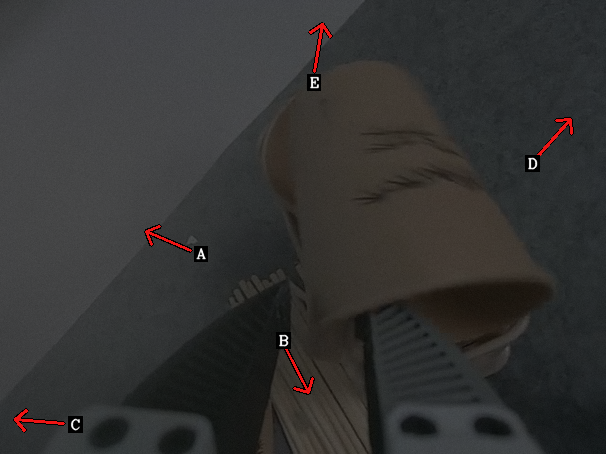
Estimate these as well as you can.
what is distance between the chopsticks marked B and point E 35.0 centimetres
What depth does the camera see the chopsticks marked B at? 32.4 centimetres
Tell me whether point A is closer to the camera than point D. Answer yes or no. no
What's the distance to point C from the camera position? 42.2 centimetres
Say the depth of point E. 43.7 centimetres
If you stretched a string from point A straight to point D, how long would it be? 39.6 centimetres
